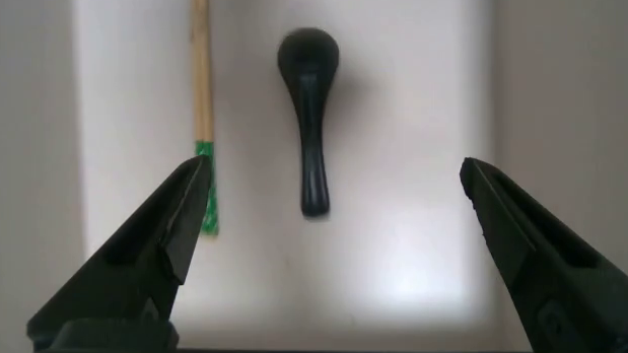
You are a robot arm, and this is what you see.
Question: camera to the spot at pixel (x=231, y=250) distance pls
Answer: Around 273 mm

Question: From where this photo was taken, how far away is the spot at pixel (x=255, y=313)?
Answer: Around 273 mm

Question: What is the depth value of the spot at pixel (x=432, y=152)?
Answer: Around 271 mm

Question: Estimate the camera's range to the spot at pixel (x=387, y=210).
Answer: Around 271 mm

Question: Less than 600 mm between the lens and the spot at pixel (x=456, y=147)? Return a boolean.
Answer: True

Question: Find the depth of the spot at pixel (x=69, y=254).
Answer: Around 253 mm

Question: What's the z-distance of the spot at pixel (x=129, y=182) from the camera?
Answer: Around 266 mm

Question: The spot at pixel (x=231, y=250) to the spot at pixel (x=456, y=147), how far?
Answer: Around 203 mm

